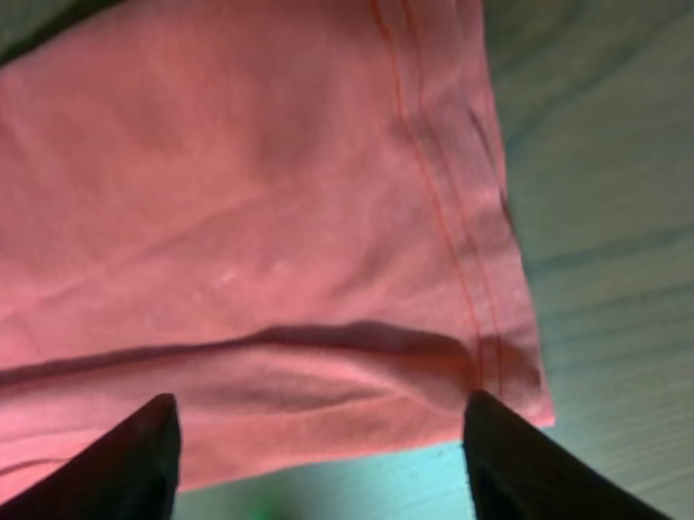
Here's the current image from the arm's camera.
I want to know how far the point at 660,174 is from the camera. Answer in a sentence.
The z-distance from the camera to the point at 660,174 is 145 mm.
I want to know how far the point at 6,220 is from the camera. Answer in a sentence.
The z-distance from the camera to the point at 6,220 is 146 mm.
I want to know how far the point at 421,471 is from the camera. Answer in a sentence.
The z-distance from the camera to the point at 421,471 is 215 mm.
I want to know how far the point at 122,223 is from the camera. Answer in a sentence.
The z-distance from the camera to the point at 122,223 is 148 mm.
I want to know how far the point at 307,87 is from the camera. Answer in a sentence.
The z-distance from the camera to the point at 307,87 is 129 mm.
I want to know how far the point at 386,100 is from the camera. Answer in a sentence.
The z-distance from the camera to the point at 386,100 is 131 mm.
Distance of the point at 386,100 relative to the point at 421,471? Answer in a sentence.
Measured in 3D, the distance from the point at 421,471 to the point at 386,100 is 165 mm.
